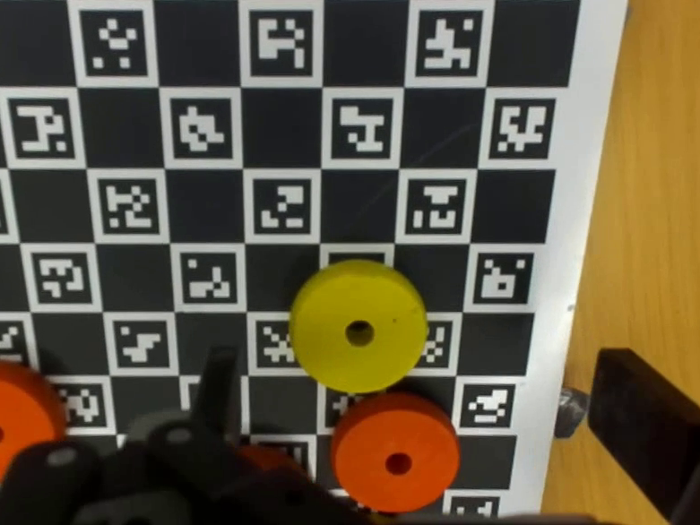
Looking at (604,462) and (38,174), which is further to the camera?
(604,462)

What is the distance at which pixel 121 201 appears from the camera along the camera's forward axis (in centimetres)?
16.7

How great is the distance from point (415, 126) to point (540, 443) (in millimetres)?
104

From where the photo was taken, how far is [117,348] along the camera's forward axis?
181 mm

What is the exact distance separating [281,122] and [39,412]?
103 mm

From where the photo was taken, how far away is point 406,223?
176 mm

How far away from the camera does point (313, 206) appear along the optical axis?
17.2 cm

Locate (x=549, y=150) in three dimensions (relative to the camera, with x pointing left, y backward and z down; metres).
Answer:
(-0.050, -0.172, -0.028)

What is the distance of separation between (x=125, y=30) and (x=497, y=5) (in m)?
0.088

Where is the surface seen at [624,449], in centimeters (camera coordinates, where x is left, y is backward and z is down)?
(-6.0, -14.8, 4.1)

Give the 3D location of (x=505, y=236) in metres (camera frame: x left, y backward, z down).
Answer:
(-0.041, -0.179, -0.007)

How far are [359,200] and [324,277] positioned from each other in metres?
0.022

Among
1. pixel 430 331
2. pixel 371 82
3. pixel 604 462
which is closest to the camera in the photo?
pixel 371 82

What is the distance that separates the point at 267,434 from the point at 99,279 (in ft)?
0.220

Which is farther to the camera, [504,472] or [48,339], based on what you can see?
[504,472]

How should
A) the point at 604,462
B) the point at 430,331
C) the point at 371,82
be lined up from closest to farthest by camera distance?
1. the point at 371,82
2. the point at 430,331
3. the point at 604,462

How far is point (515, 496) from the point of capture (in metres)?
0.209

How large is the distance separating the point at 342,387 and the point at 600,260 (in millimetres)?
90

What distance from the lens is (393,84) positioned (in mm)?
164

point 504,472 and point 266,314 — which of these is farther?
point 504,472

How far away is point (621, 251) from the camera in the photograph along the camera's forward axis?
208mm

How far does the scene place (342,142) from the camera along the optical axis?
16.7 centimetres

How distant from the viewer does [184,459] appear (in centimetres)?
10.5
